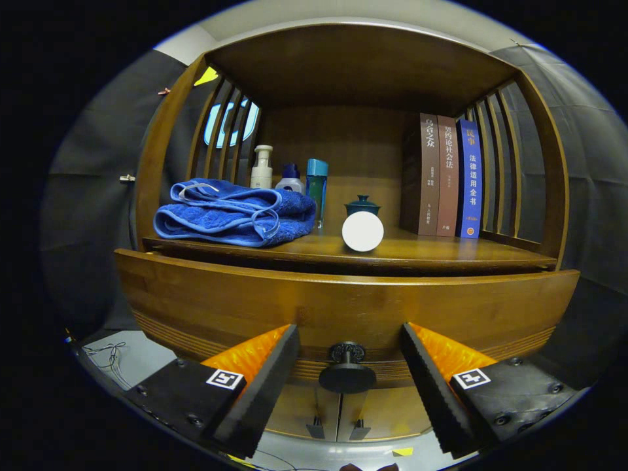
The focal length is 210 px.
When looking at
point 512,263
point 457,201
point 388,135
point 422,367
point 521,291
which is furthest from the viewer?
point 388,135

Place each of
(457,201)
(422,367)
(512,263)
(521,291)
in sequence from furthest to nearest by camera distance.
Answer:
(457,201) > (512,263) > (521,291) > (422,367)

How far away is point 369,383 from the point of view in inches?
3.94

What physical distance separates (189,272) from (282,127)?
0.504 metres

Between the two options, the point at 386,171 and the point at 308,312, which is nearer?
the point at 308,312

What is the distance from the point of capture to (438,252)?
19.2 cm

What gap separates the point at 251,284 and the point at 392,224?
1.418 ft

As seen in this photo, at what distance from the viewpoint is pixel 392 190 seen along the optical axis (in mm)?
486

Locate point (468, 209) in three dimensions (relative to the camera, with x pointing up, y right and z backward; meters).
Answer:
(0.057, 0.270, -0.308)

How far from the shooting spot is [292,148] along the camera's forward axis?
0.509m

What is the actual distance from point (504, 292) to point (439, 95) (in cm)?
48.9

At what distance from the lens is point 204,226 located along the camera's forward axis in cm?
20.4

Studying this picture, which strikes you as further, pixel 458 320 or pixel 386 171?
pixel 386 171

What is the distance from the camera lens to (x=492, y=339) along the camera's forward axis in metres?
0.121

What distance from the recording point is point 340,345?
134mm

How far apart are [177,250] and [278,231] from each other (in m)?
0.122

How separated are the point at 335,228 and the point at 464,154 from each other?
291 mm

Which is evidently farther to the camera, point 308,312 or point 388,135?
point 388,135

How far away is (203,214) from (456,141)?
16.74 inches

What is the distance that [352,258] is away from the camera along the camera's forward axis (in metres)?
0.171

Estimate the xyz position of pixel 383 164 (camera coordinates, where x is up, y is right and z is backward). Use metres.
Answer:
(0.203, 0.164, -0.480)

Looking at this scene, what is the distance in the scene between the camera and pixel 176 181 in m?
0.862

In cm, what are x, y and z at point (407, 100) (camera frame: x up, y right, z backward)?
(38.8, 20.8, -38.8)
